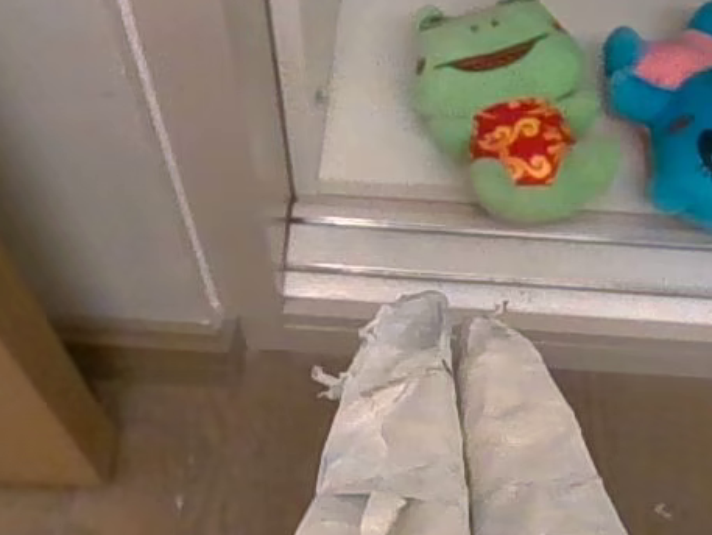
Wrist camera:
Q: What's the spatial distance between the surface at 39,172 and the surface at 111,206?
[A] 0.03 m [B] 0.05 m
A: [B]
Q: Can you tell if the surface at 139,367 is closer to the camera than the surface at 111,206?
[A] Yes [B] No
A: [B]
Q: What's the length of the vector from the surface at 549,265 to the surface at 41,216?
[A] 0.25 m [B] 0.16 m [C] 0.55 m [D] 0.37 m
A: [D]
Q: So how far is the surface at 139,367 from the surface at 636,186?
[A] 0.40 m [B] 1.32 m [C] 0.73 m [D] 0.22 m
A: [A]
